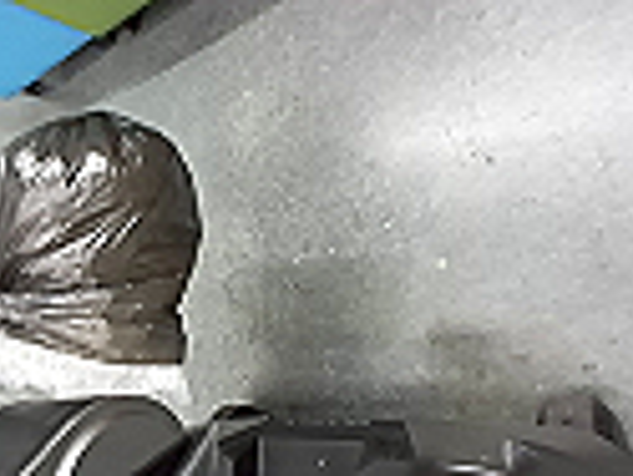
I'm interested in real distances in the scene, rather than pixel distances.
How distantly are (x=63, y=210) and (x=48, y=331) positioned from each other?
139 mm

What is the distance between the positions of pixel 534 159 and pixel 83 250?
0.613 metres

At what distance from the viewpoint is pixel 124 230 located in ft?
1.616

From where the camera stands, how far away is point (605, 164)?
24.71 inches

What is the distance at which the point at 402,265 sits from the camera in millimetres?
770

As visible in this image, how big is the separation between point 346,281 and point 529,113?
1.289ft

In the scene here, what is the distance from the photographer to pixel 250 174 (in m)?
0.985

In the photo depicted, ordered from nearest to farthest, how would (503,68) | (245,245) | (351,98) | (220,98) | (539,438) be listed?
(539,438)
(503,68)
(351,98)
(245,245)
(220,98)

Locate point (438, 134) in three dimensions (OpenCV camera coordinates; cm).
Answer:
(19.8, -17.0, 75.8)

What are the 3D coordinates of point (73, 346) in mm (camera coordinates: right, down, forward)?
(-274, 123, 504)

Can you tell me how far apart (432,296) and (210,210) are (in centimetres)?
55.5

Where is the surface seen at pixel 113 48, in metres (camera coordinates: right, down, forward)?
(-0.614, -0.577, 1.360)

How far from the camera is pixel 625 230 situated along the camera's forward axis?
1.995 feet

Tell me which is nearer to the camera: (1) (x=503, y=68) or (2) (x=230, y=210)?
(1) (x=503, y=68)

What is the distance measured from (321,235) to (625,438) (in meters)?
0.532

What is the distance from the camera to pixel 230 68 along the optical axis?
3.454 ft

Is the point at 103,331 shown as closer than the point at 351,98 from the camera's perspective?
Yes

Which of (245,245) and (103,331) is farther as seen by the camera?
(245,245)

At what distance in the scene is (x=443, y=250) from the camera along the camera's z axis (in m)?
0.736

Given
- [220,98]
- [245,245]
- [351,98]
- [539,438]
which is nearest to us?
[539,438]

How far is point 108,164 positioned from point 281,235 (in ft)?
1.537

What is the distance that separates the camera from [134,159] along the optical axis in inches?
19.55

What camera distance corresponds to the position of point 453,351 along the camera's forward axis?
28.08 inches
